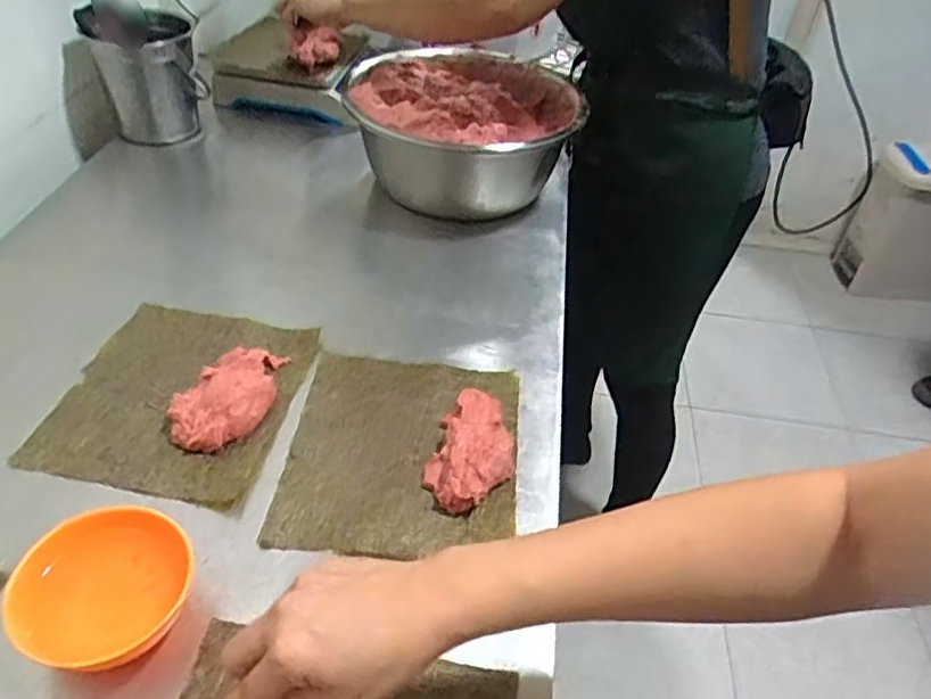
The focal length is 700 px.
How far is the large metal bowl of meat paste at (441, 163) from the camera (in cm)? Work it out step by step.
Edge pixels: (344, 107), (588, 107)
Real size ≈ 30.9 cm
Size in the image = 588 − 344 = 244 px
Distance = focal length × real size / size in the image = 700 × 30.9 / 244 = 88.6 cm
